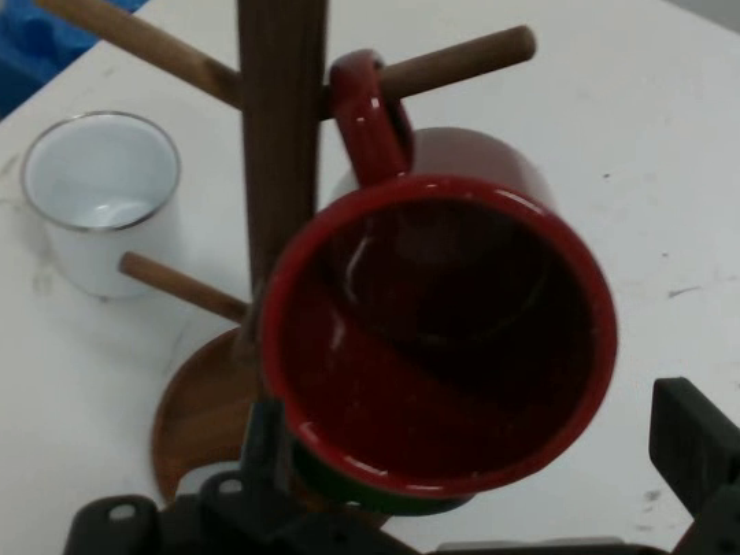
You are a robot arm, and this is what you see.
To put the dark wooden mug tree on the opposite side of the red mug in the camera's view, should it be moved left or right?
Right

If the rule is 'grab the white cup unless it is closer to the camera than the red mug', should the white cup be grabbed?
Yes

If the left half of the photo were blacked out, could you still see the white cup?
No

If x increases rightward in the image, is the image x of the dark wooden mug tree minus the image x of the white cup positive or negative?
Positive

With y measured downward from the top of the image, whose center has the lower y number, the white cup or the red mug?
The white cup

